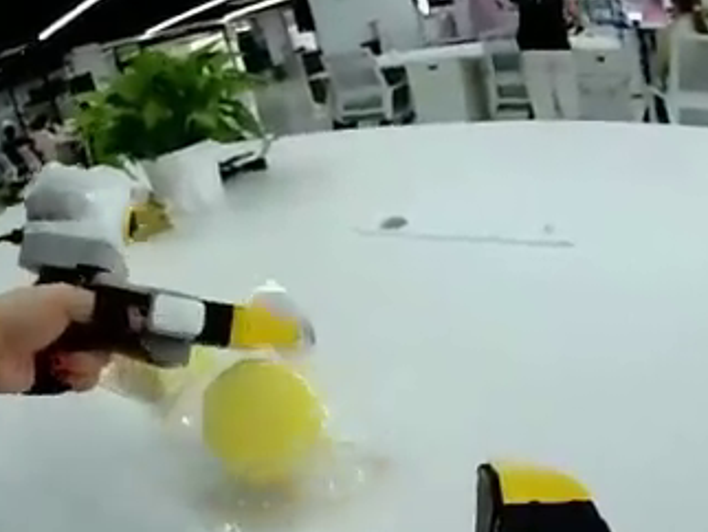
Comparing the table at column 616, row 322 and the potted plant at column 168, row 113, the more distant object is the potted plant.
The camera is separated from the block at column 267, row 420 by 27.3 centimeters.
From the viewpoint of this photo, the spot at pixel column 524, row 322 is 40.2 centimeters away.
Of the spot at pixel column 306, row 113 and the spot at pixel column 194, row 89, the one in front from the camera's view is the spot at pixel column 194, row 89.
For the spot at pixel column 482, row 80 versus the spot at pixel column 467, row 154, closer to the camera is the spot at pixel column 467, row 154.
